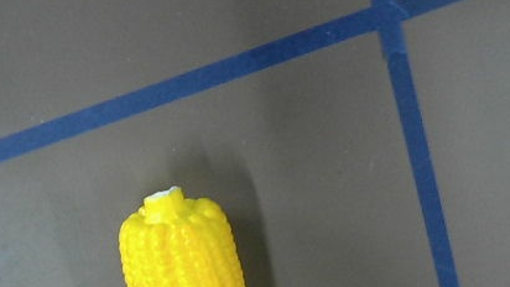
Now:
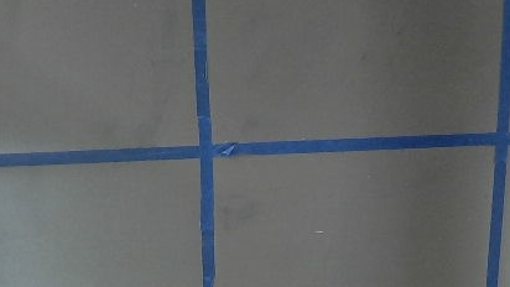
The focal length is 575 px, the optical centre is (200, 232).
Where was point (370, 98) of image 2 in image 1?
[128, 16]
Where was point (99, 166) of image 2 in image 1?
out of view
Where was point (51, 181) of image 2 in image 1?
out of view
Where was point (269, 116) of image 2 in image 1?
out of view
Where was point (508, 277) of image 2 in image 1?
[464, 239]
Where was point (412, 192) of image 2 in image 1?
[257, 151]
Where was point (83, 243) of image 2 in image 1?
out of view
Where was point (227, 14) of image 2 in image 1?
out of view
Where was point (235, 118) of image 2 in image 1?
out of view
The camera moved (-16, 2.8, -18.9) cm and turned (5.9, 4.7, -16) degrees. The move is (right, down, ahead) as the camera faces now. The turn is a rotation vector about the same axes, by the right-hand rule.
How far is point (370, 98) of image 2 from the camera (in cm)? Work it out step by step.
Match in image 1: (128, 16)
Lens distortion: small
With the camera's turn undone = (128, 16) rotated by (-5.9, -4.7, 16) degrees = (136, 61)
Parallax in x = 136 - 370 = -234 px
Pixels from centre = 136 - 200 = -64 px
Depth = (focal length × move right - pixels from centre × move ahead) / parallax = (575 × (-16) - (-64) × (-18.9)) / (-234) = (-9200 - 1209.6) / (-234) = -10409.6 / (-234) = 44.5 cm
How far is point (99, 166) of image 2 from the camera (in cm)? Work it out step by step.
Match in image 1: out of view, so can't triangulate
Depth ≈ 44.2 cm
